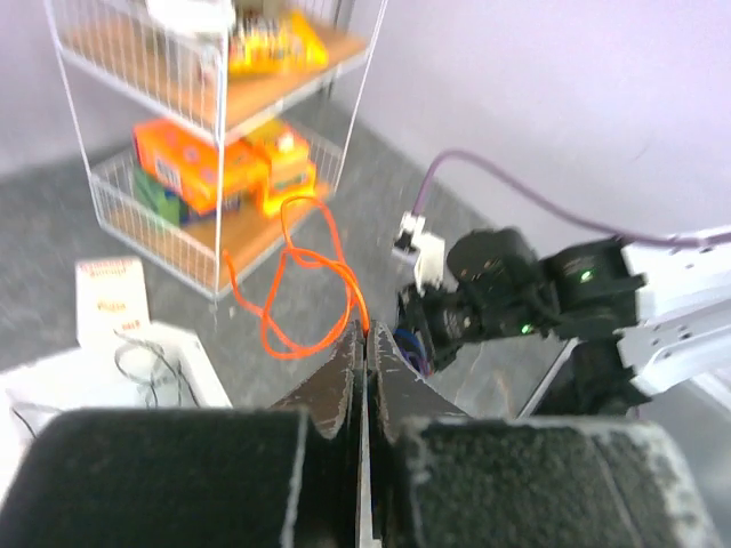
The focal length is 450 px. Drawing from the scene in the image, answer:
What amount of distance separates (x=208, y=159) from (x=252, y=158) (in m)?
0.057

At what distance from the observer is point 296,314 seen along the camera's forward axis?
1.943 ft

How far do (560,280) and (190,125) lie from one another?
0.357 m

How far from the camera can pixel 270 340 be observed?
0.557m

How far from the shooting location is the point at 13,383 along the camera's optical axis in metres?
0.377

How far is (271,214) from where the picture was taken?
67.6cm

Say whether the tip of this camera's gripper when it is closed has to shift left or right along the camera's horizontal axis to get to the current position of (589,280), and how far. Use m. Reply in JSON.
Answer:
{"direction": "right", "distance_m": 0.187}

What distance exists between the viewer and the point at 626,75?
25.48 inches

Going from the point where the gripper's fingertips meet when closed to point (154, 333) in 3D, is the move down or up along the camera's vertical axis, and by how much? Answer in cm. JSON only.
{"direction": "down", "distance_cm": 3.9}

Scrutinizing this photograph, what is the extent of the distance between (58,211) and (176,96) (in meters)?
0.305

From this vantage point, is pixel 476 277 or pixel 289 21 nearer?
pixel 476 277

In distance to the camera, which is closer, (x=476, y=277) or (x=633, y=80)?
(x=476, y=277)

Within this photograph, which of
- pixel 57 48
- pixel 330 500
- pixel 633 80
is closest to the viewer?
pixel 330 500

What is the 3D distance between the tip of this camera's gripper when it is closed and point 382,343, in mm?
28

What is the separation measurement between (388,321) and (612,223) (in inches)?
16.85

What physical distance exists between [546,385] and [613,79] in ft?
1.516

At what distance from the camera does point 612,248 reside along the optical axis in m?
0.383

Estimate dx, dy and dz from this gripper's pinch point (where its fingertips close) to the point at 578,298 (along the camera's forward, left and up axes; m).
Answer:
(0.230, -0.178, -0.001)

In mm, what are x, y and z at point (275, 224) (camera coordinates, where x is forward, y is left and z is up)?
(667, 144, 76)

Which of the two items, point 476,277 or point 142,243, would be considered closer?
point 476,277

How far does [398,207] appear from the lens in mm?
795

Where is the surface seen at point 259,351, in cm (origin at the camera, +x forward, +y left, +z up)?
(54.4, 13.7, -9.2)

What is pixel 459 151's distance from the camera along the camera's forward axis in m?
0.872

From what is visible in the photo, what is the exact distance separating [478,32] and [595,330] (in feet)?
1.912

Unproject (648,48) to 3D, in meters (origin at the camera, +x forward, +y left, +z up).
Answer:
(0.617, -0.384, 0.316)

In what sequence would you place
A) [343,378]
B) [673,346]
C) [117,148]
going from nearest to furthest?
[343,378] → [673,346] → [117,148]

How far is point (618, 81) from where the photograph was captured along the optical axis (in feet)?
2.153
